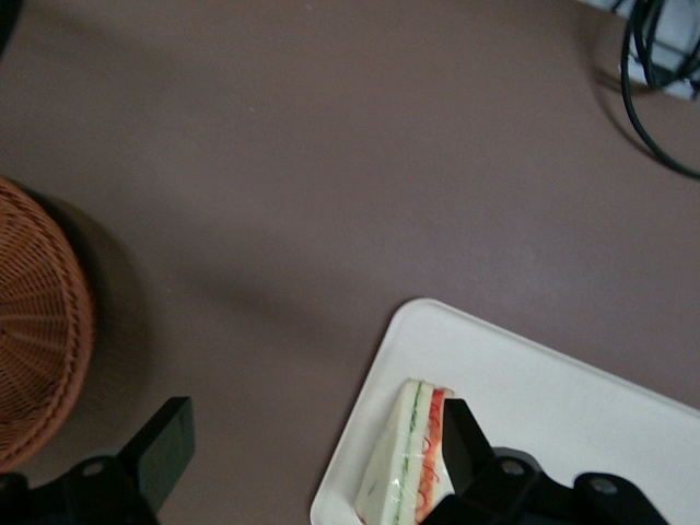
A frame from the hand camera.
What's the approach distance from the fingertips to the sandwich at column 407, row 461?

The forward offset of the sandwich at column 407, row 461 from the gripper's fingertips along the gripper's pointing direction is 17.7 cm.

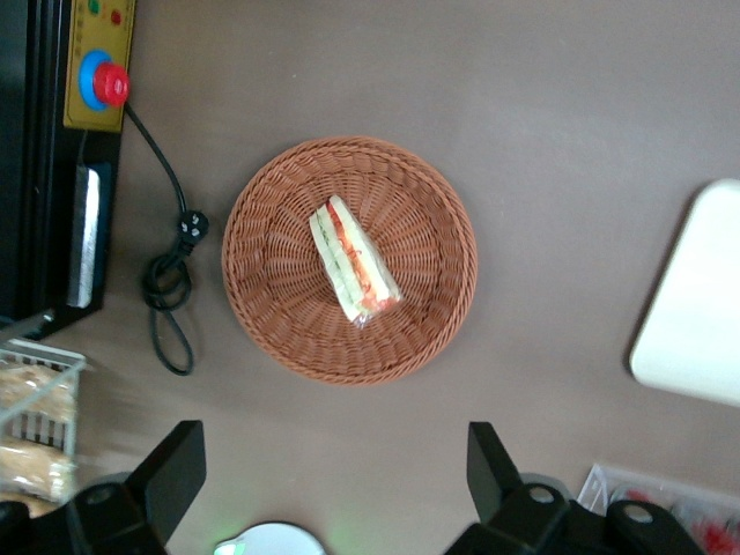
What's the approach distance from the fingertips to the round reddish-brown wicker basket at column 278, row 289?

The forward offset of the round reddish-brown wicker basket at column 278, row 289 from the gripper's fingertips along the gripper's pointing direction is 40.6 cm.

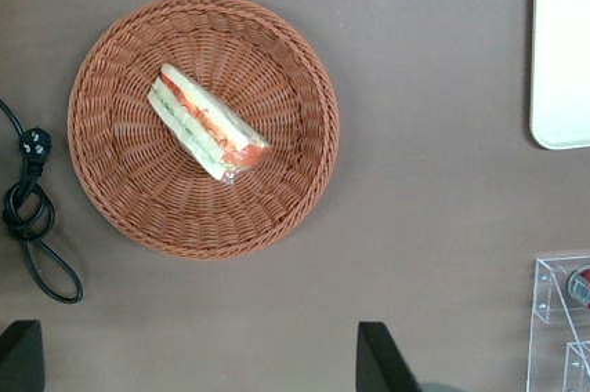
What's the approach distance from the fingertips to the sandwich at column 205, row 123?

The forward offset of the sandwich at column 205, row 123 from the gripper's fingertips along the gripper's pointing direction is 37.7 cm.

